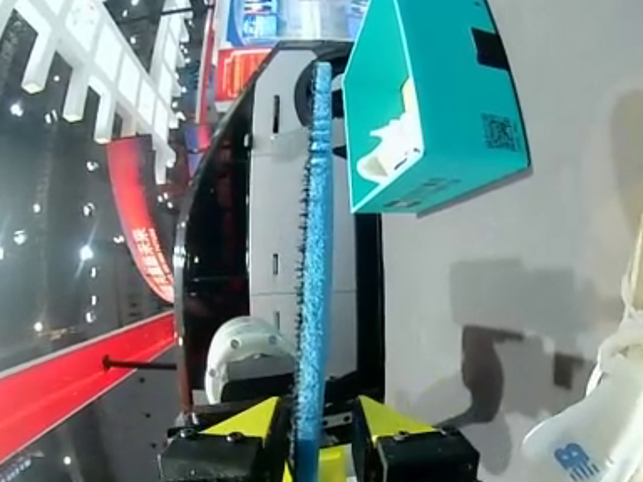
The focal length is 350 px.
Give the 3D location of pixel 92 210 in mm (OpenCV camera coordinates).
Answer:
(-4174, -654, 5546)

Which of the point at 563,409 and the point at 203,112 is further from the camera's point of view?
the point at 203,112

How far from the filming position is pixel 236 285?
8.669 feet

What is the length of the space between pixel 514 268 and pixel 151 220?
20.457 ft

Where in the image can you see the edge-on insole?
(312, 221)

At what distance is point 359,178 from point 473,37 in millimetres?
377

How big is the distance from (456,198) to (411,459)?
1.707ft

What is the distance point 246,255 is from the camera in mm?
2647

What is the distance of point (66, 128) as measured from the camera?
16.066 ft

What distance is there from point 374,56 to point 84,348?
6476mm

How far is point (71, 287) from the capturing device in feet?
16.539

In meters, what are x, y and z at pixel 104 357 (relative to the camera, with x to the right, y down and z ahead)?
(-3.940, 2.025, 5.318)

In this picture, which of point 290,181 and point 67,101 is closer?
point 290,181

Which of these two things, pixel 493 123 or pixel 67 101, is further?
pixel 67 101

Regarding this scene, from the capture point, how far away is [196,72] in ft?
20.643

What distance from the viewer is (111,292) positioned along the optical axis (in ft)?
18.249

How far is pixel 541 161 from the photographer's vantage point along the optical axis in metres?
0.329

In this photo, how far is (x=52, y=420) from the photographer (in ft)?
12.920
